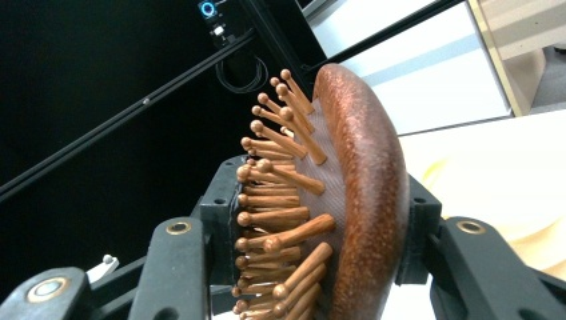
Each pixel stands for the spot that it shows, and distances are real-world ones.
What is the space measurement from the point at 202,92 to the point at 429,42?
107.5 cm

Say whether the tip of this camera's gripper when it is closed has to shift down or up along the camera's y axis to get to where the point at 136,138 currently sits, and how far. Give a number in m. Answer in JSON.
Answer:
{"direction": "up", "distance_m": 0.098}

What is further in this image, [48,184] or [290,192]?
[48,184]

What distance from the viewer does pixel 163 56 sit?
1.294 metres

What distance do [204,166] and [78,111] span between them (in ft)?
1.805

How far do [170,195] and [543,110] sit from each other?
5.648ft

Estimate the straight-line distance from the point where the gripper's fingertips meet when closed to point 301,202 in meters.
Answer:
0.025

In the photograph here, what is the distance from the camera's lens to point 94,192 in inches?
45.37

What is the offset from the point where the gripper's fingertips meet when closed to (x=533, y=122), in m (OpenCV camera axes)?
(0.323, -0.056, 0.268)

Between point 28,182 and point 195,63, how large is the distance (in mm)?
813

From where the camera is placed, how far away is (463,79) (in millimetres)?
1312

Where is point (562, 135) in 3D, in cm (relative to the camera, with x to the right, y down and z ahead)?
(31.9, -2.8, 32.8)

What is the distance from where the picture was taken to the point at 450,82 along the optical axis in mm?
1355

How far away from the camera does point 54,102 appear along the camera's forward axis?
110.1 cm

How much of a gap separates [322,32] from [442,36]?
24.24 inches

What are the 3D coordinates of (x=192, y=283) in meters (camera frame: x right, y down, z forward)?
(-0.017, 0.024, 0.055)

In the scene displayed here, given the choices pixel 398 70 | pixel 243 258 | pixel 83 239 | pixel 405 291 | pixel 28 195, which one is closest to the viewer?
pixel 243 258

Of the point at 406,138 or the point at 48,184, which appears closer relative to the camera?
the point at 406,138

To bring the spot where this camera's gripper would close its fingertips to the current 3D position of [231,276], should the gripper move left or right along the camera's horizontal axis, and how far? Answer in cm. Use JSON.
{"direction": "left", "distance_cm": 2.3}

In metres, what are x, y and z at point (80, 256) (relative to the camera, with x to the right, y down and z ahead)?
(-0.797, 0.385, 1.139)

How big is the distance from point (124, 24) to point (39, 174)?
682 millimetres

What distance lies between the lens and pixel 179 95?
52.41 inches

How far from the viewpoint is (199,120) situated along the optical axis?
1.380 m

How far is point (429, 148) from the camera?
457 millimetres

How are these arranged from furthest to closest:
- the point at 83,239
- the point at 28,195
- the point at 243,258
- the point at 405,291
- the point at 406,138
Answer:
the point at 83,239
the point at 28,195
the point at 406,138
the point at 405,291
the point at 243,258

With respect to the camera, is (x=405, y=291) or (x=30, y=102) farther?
(x=30, y=102)

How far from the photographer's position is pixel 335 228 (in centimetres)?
7.3
